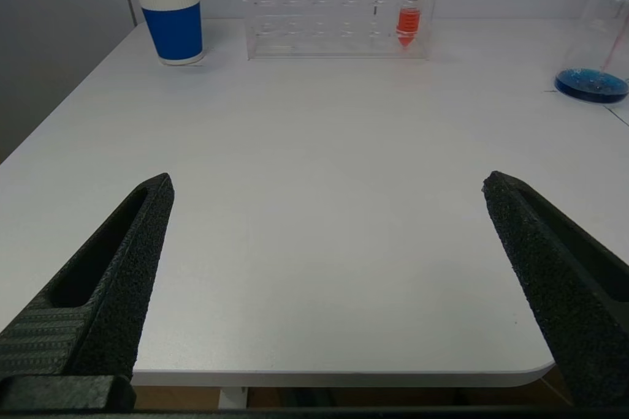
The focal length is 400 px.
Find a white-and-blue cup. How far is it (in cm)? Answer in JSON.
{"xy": [170, 12], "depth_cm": 46.7}
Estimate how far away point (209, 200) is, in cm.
31.1
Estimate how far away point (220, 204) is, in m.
0.307
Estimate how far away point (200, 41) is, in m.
0.522
